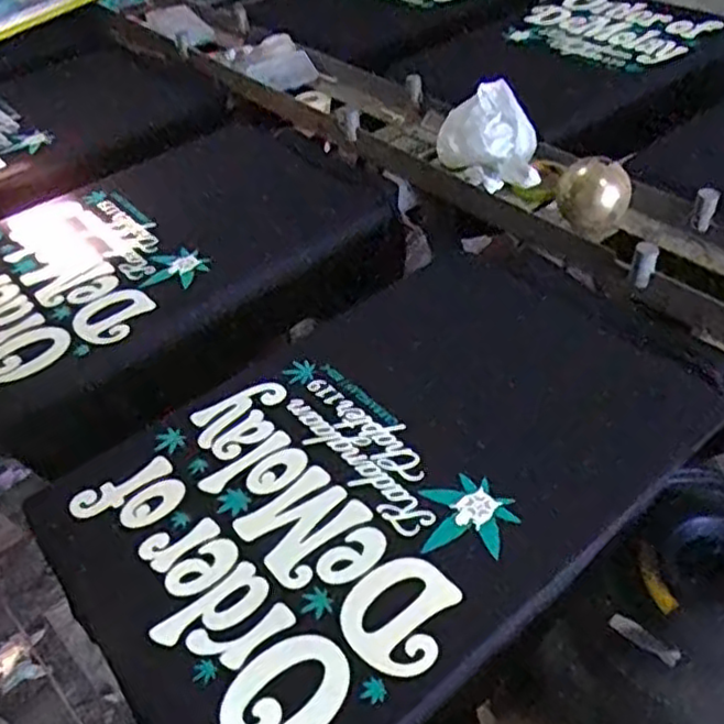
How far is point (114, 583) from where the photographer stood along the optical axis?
0.67 m

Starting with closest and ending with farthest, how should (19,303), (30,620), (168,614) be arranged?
(168,614) < (19,303) < (30,620)

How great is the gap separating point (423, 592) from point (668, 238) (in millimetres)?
634

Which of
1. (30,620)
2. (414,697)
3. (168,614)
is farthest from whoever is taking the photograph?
(30,620)

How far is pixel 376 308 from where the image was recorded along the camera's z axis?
1.03m

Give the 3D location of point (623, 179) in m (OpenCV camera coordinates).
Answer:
(0.367, -0.256, 1.041)

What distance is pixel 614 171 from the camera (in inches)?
41.00

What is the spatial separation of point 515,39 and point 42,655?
1711 millimetres

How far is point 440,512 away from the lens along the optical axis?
70.2 cm

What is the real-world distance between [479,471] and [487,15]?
1457 mm

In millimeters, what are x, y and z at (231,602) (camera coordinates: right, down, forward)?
(-114, 211, 649)

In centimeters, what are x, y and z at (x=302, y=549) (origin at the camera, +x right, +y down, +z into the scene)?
(-5.5, 17.3, 68.5)

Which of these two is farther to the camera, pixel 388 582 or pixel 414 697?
pixel 388 582

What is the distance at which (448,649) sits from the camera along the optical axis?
1.952 ft

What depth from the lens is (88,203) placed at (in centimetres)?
122.3

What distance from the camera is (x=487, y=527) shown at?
68.5cm

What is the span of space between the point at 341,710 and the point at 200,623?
0.478 ft

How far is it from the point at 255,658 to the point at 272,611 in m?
0.04

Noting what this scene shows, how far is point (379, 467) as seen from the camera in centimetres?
74.8

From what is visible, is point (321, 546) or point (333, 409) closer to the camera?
point (321, 546)

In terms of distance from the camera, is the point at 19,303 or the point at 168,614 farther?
the point at 19,303

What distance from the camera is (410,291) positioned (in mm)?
1098

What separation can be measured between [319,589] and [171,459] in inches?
9.02
